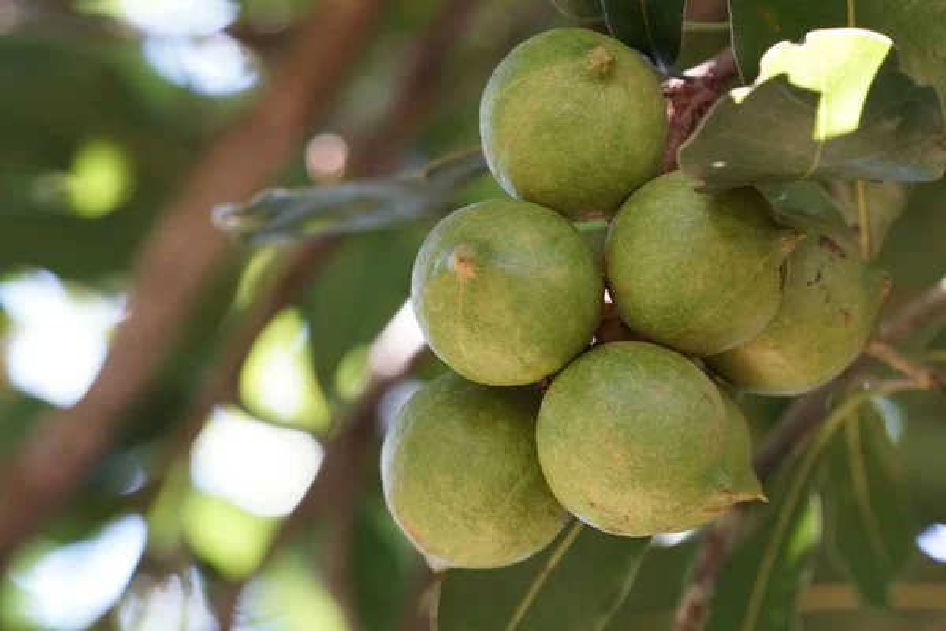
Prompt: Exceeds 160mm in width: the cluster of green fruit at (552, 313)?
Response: No

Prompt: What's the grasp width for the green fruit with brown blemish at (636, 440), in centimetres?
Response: It's about 3.3cm across.

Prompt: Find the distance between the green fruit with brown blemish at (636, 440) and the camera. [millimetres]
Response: Roughly 260mm from the viewpoint.

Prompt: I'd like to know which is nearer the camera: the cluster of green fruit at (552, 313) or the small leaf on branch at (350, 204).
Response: It looks like the cluster of green fruit is nearer.

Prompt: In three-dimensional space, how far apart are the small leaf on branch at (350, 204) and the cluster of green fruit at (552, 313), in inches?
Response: I get 4.1in.

